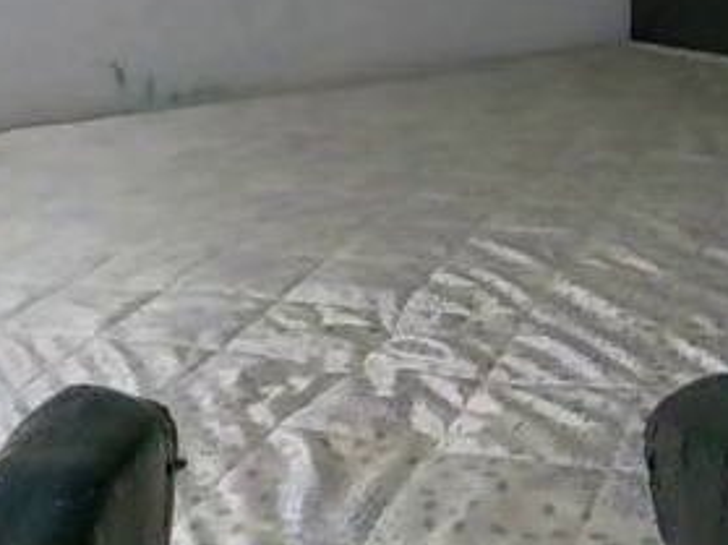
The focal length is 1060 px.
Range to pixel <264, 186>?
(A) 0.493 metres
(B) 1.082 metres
(B)
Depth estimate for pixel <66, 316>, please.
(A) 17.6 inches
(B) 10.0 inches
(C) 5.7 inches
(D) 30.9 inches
(D)
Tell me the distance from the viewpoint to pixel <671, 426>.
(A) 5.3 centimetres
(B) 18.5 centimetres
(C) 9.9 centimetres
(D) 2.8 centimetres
(C)
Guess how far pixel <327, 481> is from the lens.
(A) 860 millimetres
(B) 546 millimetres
(B)
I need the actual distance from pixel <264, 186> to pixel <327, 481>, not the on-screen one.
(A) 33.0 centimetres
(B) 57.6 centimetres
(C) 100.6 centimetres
(B)
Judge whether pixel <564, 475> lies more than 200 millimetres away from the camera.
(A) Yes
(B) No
(A)
